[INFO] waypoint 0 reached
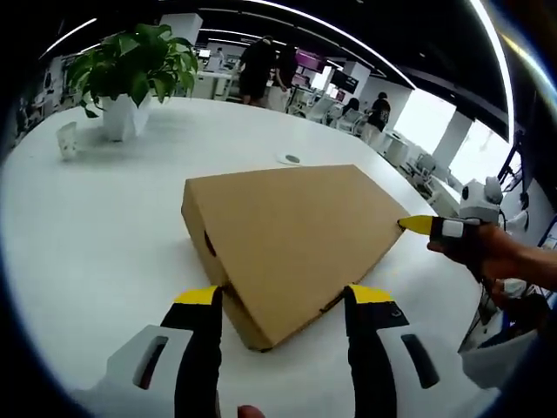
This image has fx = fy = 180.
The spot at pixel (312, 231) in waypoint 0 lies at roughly 0.153 m from the camera.
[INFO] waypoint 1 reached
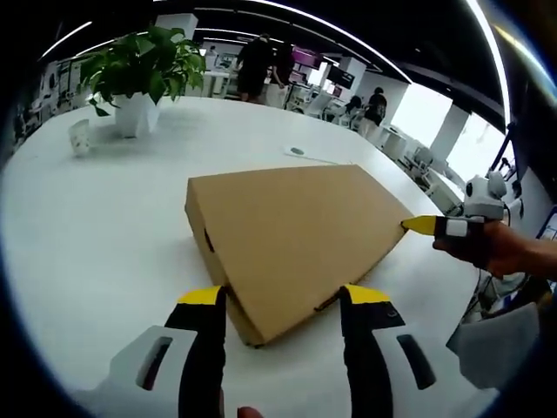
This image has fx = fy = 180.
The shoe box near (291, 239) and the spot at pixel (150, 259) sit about 0.175 m from each other.
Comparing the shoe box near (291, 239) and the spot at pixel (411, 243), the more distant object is the spot at pixel (411, 243).
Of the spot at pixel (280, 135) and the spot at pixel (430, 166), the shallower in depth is the spot at pixel (280, 135).
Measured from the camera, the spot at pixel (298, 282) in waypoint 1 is 0.115 m away.
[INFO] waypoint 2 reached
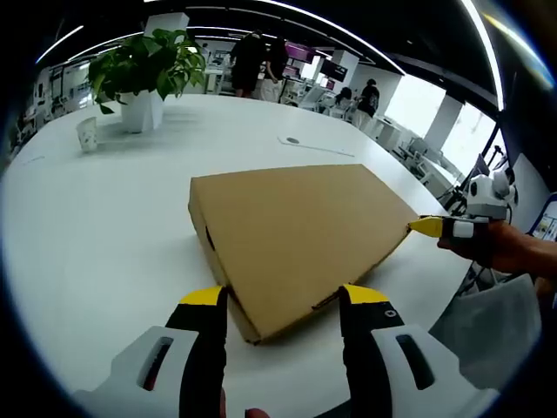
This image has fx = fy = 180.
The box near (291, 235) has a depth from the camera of 0.143 m.
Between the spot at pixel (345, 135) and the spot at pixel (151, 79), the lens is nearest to the spot at pixel (151, 79).
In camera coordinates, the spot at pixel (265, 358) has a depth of 0.141 m.
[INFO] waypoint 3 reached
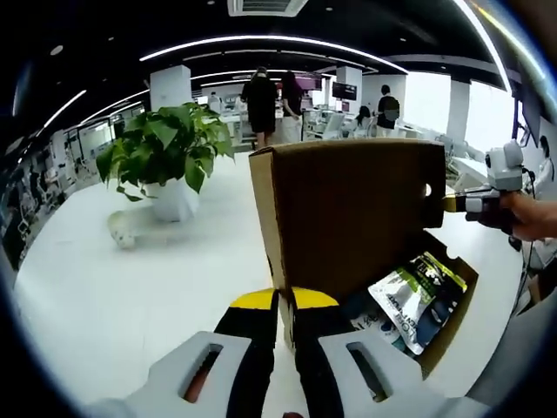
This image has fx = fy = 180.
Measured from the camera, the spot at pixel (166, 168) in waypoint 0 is 0.294 m away.
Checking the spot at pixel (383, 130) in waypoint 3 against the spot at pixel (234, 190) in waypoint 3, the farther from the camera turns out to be the spot at pixel (383, 130) in waypoint 3.
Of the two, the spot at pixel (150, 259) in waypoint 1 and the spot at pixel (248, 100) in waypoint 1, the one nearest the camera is the spot at pixel (150, 259) in waypoint 1.
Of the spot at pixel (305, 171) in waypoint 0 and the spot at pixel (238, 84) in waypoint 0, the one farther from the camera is the spot at pixel (238, 84) in waypoint 0.
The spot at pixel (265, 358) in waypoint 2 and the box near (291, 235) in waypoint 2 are 0.134 m apart.
